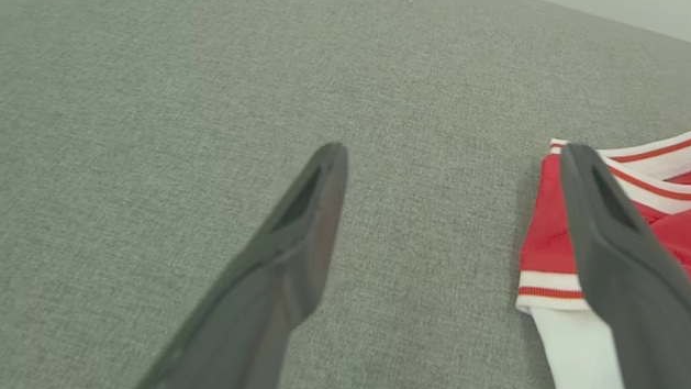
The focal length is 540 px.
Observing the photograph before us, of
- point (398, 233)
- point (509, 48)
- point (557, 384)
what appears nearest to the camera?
point (557, 384)

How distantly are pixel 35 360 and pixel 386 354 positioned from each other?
0.12 m

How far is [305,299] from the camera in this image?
8.6 cm

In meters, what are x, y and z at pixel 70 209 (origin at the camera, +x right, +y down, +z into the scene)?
(-0.106, 0.005, 0.229)

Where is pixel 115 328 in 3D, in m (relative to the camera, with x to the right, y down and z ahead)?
(-0.077, 0.045, 0.202)

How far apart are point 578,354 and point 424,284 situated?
63 millimetres

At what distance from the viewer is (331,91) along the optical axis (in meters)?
0.28

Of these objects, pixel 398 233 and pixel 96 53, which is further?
pixel 96 53

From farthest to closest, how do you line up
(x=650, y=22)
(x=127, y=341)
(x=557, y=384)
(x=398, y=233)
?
(x=650, y=22), (x=398, y=233), (x=127, y=341), (x=557, y=384)

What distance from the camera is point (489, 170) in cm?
24.9

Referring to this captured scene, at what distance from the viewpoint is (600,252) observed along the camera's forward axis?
7.3 centimetres

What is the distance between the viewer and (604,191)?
3.21 inches

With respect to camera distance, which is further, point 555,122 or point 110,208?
point 555,122

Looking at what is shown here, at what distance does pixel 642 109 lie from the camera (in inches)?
11.68

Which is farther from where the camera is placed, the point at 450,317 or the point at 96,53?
the point at 96,53

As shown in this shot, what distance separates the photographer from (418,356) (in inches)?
7.68

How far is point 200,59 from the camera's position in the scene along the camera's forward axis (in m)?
0.29

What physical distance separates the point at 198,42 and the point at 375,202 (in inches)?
5.78

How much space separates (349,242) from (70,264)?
0.10m

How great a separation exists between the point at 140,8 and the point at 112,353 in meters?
0.22

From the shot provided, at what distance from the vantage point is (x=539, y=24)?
0.37 m

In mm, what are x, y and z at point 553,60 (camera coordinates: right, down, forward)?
(137, -89, 329)

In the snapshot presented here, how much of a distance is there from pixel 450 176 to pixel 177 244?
0.12 metres
